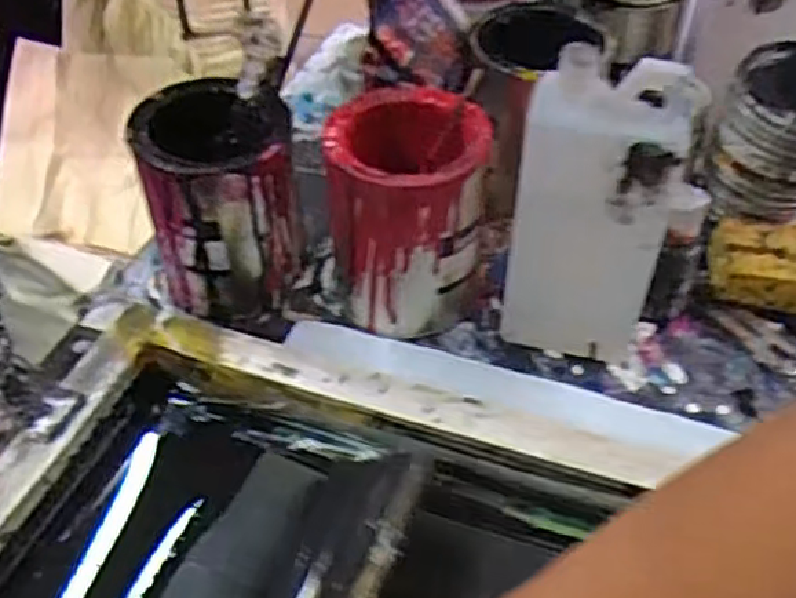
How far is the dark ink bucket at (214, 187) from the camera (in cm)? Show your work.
Endpoints: (205, 78), (228, 326)
Actual size ≈ 18.2 cm
Size in pixels = sqrt((228 - 205)^2 + (326 - 78)^2) = 249 px
Focal length ≈ 880 px
Distance = focal length * actual size / size in pixels = 880 * 18.2 / 249 = 64.3 cm
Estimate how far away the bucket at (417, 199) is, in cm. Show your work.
Endpoints: (406, 87), (406, 340)
Actual size ≈ 17.9 cm
Size in pixels = 340 - 87 = 253 px
Distance = focal length * actual size / size in pixels = 880 * 17.9 / 253 = 62.3 cm
